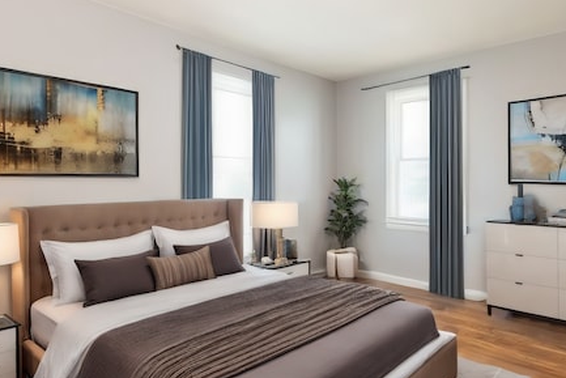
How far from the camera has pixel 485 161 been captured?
173 inches

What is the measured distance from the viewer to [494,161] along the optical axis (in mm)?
4325

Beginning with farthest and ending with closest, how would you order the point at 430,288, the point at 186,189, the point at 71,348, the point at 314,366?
the point at 430,288 > the point at 186,189 > the point at 71,348 > the point at 314,366

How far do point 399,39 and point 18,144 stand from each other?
352 cm

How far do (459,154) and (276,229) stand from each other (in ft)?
7.44

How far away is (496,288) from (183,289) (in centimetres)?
307

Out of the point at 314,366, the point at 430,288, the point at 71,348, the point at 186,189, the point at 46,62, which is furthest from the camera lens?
the point at 430,288

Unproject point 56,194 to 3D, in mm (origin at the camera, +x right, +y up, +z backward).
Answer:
(-1745, -41, -3223)

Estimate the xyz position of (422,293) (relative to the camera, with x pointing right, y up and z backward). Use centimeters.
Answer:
(172, -128, -481)

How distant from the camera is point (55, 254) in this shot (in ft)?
9.42

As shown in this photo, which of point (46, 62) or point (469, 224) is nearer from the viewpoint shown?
point (46, 62)

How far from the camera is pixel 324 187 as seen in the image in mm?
5658

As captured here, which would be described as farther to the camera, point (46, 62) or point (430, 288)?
point (430, 288)

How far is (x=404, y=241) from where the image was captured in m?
5.15

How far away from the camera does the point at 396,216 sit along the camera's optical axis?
5265 millimetres

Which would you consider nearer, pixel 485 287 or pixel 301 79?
pixel 485 287

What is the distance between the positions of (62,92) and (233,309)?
217cm

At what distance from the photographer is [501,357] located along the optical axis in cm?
306

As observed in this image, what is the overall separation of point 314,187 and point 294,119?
966 mm

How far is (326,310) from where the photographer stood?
2.47 metres

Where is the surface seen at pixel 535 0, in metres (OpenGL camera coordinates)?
(2.07, 1.54, -3.19)

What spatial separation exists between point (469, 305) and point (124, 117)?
13.1ft

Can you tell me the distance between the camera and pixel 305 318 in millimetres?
2335
